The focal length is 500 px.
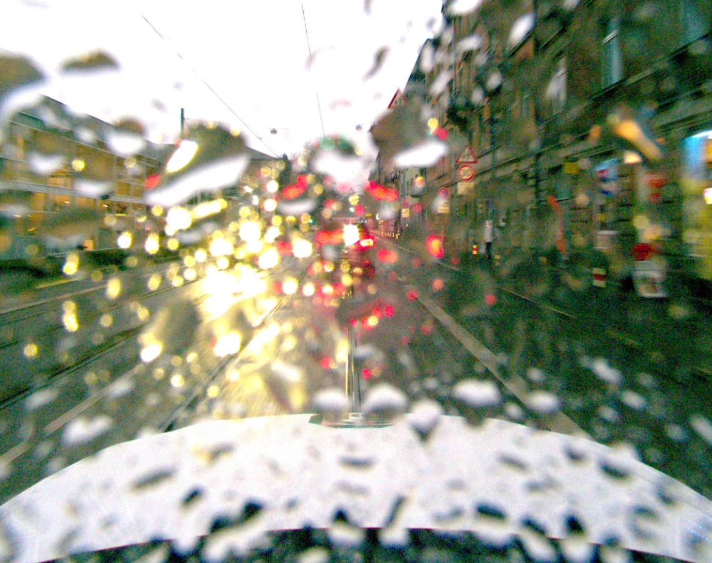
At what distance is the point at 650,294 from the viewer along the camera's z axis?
9.86 m

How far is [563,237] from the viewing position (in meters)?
14.6

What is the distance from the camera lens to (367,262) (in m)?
14.8

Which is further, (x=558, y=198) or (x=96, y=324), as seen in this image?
(x=558, y=198)

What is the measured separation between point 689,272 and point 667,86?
3.86 m

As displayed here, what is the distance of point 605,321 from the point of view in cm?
827

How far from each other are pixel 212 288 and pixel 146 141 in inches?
933

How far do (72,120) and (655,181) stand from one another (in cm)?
2408

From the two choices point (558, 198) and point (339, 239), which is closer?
point (339, 239)

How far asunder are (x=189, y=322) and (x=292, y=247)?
718cm

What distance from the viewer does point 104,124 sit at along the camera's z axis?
25906mm

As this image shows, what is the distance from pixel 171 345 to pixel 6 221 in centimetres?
1719

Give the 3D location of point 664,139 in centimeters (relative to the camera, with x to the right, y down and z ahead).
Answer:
(649, -297, 1046)

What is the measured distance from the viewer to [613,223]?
44.1 ft

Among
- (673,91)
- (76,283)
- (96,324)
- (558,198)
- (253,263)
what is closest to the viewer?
(96,324)

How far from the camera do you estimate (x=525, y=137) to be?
16.8m

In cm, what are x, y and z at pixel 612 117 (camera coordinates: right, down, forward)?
(651, -414, 1252)

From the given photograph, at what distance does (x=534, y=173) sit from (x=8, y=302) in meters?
16.0

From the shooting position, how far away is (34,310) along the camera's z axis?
30.3ft

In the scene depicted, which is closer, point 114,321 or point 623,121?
point 114,321

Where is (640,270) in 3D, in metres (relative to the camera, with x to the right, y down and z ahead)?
(5.53, -0.25, 9.94)

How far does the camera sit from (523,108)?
19.1 m

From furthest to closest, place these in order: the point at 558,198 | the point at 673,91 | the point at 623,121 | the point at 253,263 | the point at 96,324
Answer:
the point at 253,263 > the point at 558,198 > the point at 623,121 > the point at 673,91 > the point at 96,324
